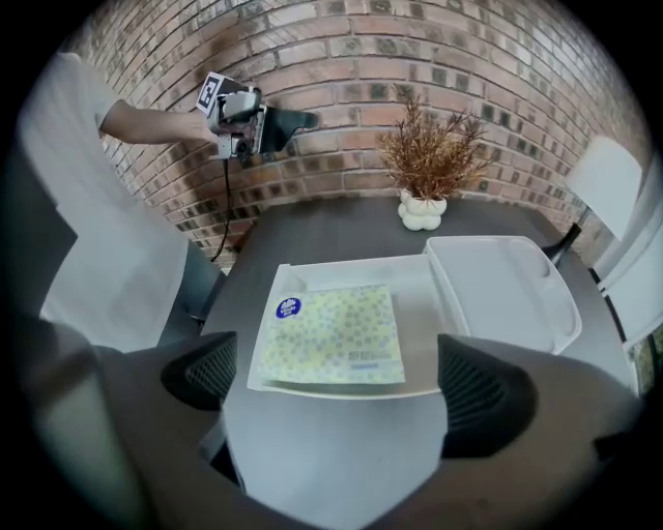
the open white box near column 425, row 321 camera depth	19.0 cm
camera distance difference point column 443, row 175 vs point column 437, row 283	4.0 cm
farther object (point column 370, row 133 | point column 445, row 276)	point column 370, row 133
